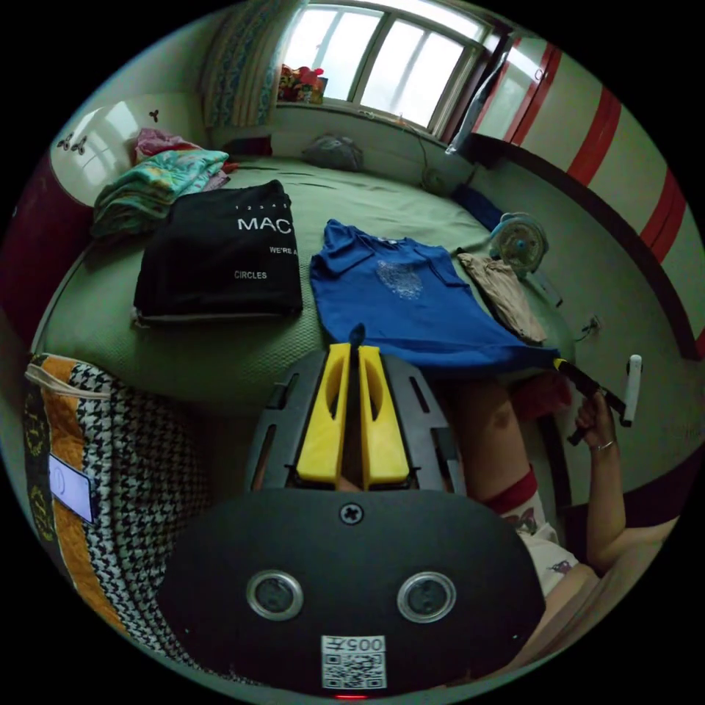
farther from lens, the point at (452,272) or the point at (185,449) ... point at (452,272)
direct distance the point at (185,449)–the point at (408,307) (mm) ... 815
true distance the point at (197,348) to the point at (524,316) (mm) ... 1099
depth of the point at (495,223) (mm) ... 1388
